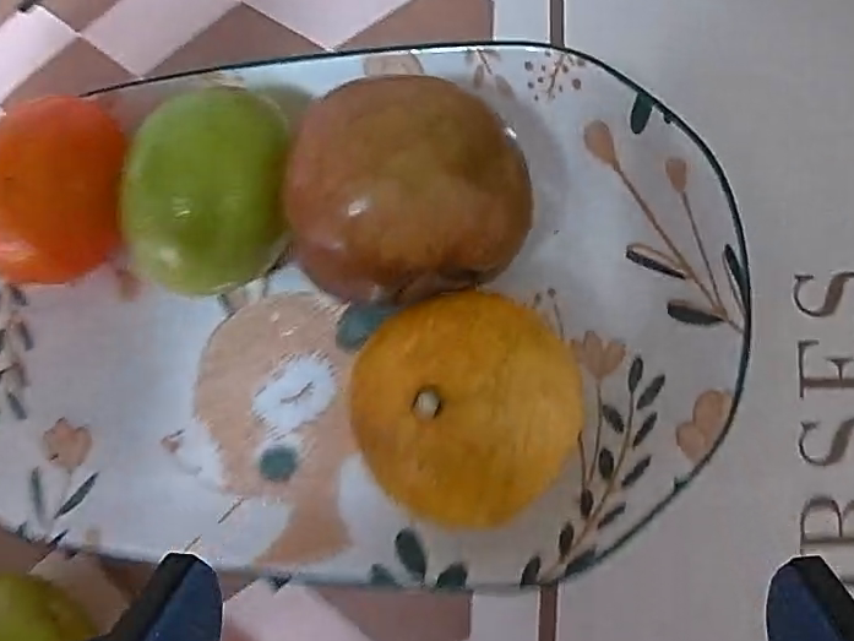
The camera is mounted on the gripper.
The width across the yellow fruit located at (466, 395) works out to 2.1 inches.
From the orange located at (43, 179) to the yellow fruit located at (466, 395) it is 5.9 inches.
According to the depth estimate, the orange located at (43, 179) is 7.8 inches from the camera.
